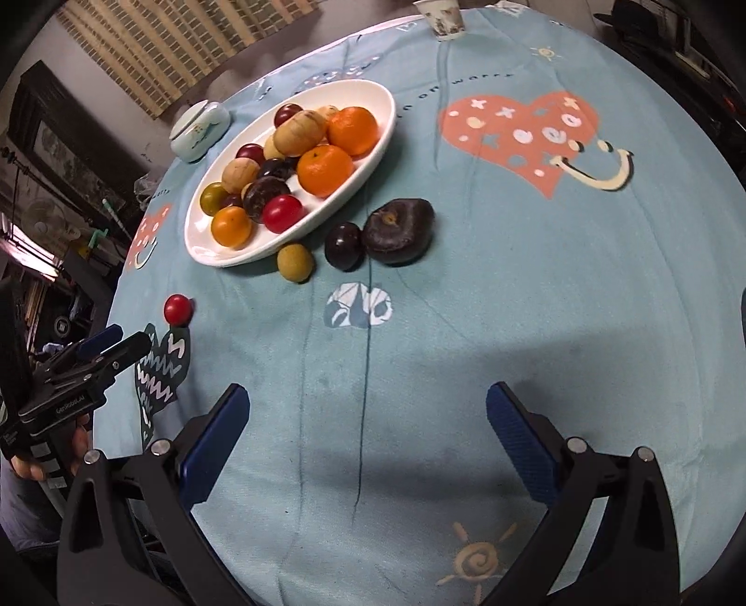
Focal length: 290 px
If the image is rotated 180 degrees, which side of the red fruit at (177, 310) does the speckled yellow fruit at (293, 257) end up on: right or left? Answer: left
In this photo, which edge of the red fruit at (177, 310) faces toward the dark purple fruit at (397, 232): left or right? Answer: right
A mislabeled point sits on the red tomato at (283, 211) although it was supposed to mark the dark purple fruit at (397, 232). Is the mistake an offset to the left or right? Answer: left
